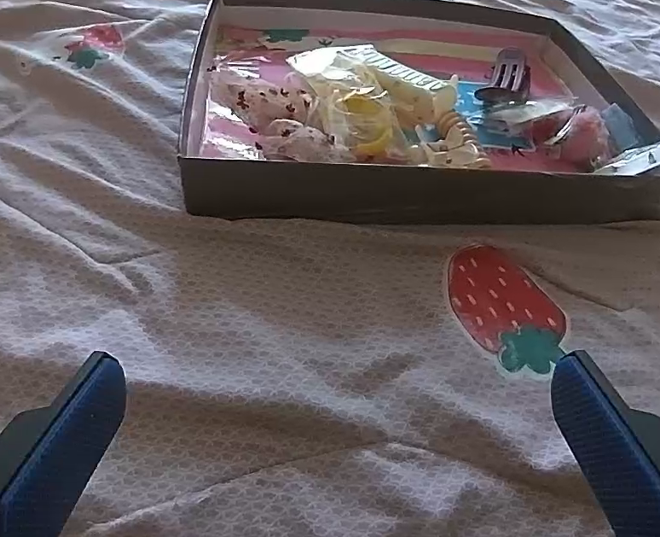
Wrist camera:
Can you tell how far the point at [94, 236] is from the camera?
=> approx. 9.0 in
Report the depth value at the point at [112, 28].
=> approx. 14.1 in
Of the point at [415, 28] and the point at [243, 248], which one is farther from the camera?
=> the point at [415, 28]
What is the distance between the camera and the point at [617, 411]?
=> approx. 3.4 in
